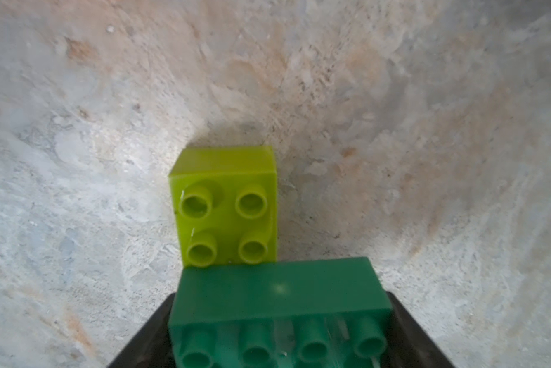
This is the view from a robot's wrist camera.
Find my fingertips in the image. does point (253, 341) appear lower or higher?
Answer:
Lower
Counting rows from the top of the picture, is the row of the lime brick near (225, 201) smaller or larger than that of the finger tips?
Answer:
Smaller
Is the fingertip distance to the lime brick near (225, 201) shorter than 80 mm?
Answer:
Yep
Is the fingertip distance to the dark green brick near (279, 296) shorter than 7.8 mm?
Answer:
Nope
